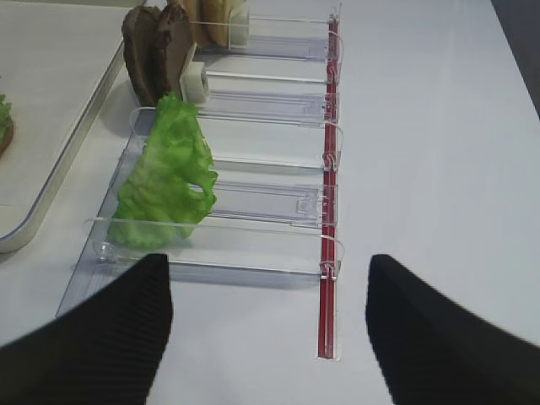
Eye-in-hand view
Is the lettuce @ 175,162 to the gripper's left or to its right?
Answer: left
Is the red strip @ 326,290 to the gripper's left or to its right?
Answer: right
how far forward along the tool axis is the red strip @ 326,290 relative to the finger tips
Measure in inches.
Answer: 5.7 in
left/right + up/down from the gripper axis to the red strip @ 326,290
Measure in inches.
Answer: 1.6 in to the right, 4.3 in down
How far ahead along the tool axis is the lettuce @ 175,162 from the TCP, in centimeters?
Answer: 16.3 cm
